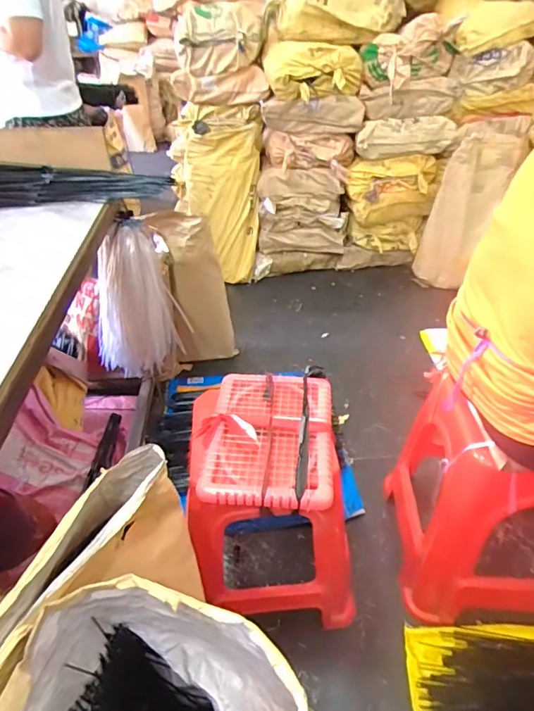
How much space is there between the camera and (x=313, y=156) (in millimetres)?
1973

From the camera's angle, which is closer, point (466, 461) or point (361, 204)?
point (466, 461)

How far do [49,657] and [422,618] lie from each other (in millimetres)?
847

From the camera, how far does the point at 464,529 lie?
93.2 centimetres

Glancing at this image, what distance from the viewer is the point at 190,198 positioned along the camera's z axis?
2018 mm

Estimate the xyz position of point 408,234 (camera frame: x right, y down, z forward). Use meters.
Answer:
(0.674, -0.574, 2.211)

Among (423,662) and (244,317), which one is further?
(244,317)

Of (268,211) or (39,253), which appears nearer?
(39,253)

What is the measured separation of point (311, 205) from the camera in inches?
82.40

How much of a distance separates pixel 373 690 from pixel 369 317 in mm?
1379

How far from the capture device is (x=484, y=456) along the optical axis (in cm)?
84.7

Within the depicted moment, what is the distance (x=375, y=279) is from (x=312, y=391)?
4.785 feet

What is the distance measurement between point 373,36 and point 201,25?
66.3 centimetres

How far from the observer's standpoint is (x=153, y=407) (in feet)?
5.30

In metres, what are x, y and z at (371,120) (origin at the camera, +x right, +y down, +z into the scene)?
(0.426, -0.958, 1.898)

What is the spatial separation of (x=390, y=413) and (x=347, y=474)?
1.082ft

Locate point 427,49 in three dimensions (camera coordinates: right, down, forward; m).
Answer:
(0.609, -1.159, 1.763)

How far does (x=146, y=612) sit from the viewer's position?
60.8 cm

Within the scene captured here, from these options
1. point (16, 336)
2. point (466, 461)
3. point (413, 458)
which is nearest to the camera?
point (16, 336)

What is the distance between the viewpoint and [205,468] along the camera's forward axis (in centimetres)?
84.4

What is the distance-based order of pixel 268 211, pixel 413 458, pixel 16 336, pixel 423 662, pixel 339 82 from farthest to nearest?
pixel 268 211 → pixel 339 82 → pixel 413 458 → pixel 423 662 → pixel 16 336

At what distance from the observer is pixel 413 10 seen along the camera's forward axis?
182.8 cm

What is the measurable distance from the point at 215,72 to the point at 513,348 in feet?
5.81
